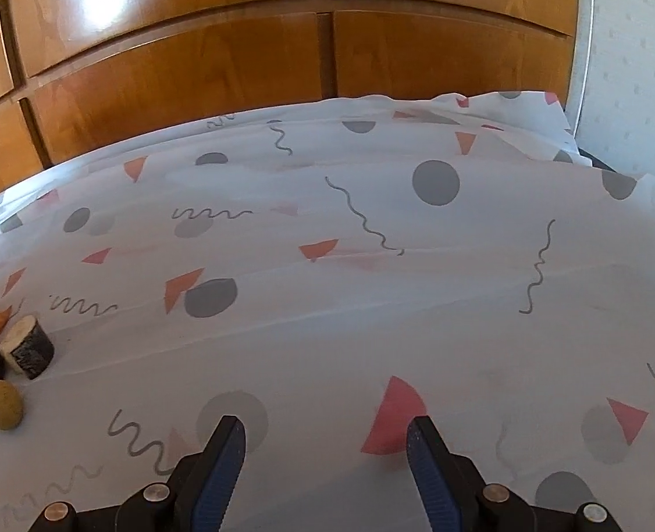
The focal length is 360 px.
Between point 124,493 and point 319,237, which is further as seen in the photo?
point 319,237

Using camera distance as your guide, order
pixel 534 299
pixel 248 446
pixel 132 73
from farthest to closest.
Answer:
pixel 132 73 → pixel 534 299 → pixel 248 446

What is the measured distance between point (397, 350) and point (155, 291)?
144 mm

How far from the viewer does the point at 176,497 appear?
0.065 metres

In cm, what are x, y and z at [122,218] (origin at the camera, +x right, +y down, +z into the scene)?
(-17.5, -4.7, 27.2)

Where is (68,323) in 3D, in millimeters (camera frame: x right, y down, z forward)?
(-164, 29, 182)

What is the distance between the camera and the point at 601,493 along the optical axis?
0.089 meters

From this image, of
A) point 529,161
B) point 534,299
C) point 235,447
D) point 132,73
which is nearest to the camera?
point 235,447

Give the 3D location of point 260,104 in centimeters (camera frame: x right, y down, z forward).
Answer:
(-8.1, -20.2, 40.6)

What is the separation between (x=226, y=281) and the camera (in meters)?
0.198

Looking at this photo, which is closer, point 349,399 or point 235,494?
point 235,494

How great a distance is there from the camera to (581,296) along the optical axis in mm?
173

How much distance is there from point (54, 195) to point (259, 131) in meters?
0.213

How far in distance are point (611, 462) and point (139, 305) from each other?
0.256 metres

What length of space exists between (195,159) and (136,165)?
5.5 centimetres

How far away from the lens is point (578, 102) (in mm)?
432

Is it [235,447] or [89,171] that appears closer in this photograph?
[235,447]

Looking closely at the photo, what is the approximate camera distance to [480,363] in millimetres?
146

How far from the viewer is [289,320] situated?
0.564 feet

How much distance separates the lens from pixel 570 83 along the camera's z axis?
0.430 metres

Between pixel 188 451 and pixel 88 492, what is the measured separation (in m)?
0.052

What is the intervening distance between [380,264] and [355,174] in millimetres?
76

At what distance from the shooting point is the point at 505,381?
13.7cm
